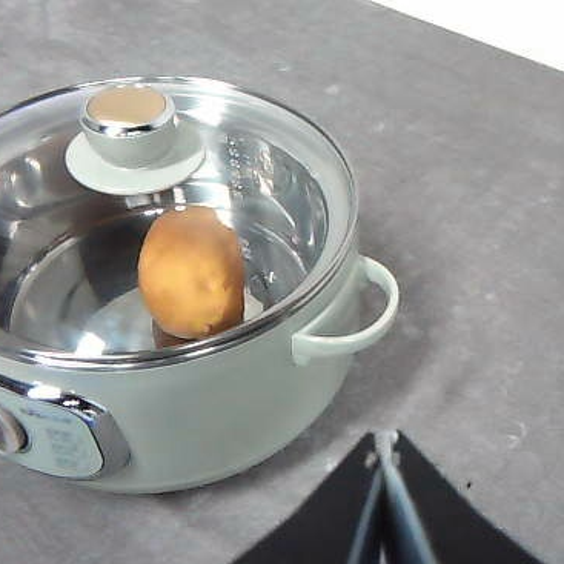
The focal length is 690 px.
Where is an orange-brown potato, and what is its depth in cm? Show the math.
Position in the image: (192, 272)
Edges: (139, 272), (243, 272)
Size in pixels = 243 - 139 = 104 px
Actual size ≈ 5.9 cm
Depth = focal length × actual size / size in pixels = 690 × 5.9 / 104 = 39.1 cm
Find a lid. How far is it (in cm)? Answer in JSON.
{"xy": [31, 214], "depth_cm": 44.1}
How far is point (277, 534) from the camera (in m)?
0.090
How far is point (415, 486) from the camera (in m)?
0.104
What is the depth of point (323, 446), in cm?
44.6
